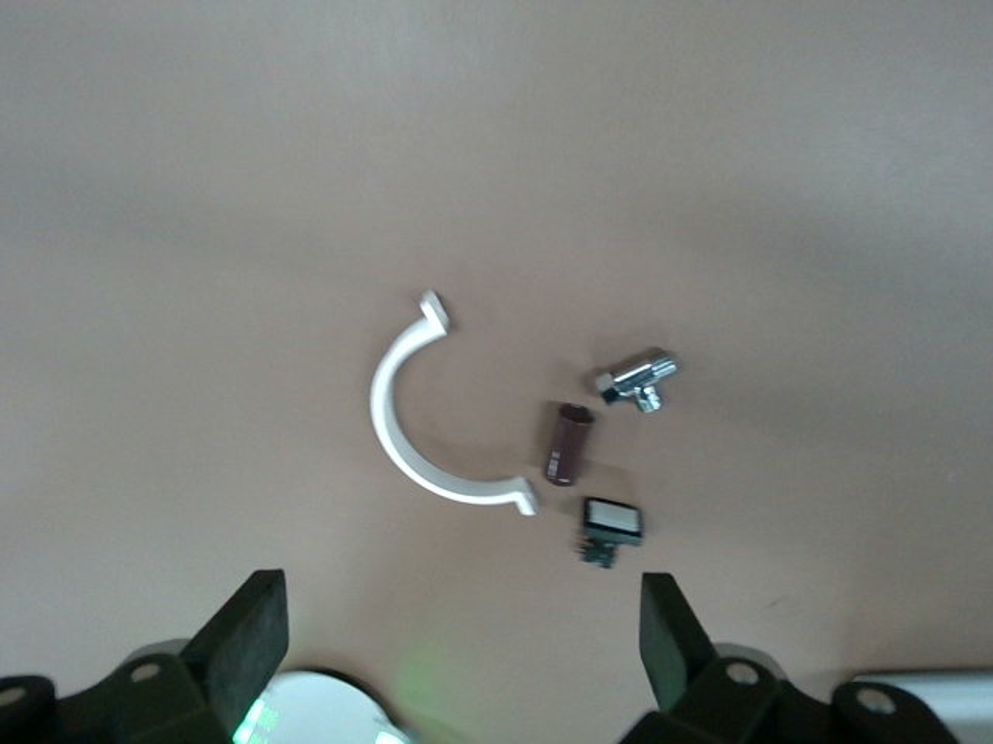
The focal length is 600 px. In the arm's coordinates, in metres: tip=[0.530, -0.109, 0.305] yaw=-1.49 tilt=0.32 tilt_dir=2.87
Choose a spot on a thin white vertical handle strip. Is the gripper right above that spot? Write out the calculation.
Thin white vertical handle strip: pixel (429, 329)
Spot straight below the gripper: (533, 304)
Error right in the picture ≈ -0.078 m
Error up in the picture ≈ -0.016 m
Picture right, in the arm's axes = (cos(yaw), sin(yaw)) = (cos(-1.49), sin(-1.49)) = (0.081, -0.997)
Picture up, in the arm's axes = (-sin(yaw), cos(yaw)) = (0.997, 0.081)
Move = error right × picture right + error up × picture up = -0.078 × (0.081, -0.997) + (-0.016) × (0.997, 0.081) = (-0.022, 0.076) m
Target = tip + move = (0.530, -0.109) + (-0.022, 0.076) = (0.508, -0.033) m
Length of the move = √((-0.022)² + 0.076²) = 0.079 m
Lined up (within 0.02 m)? 0.079 ≥ 0.02, so no
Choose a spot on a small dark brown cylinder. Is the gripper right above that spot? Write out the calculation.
Small dark brown cylinder: pixel (574, 425)
Spot straight below the gripper: (533, 304)
Error right in the picture ≈ 0.034 m
Error up in the picture ≈ -0.091 m
Picture right, in the arm's axes = (cos(yaw), sin(yaw)) = (cos(-1.49), sin(-1.49)) = (0.081, -0.997)
Picture up, in the arm's axes = (-sin(yaw), cos(yaw)) = (0.997, 0.081)
Move = error right × picture right + error up × picture up = 0.034 × (0.081, -0.997) + (-0.091) × (0.997, 0.081) = (-0.088, -0.041) m
Target = tip + move = (0.530, -0.109) + (-0.088, -0.041) = (0.442, -0.150) m
Length of the move = √((-0.088)² + (-0.041)²) = 0.097 m
Lined up (within 0.02 m)? 0.097 ≥ 0.02, so no
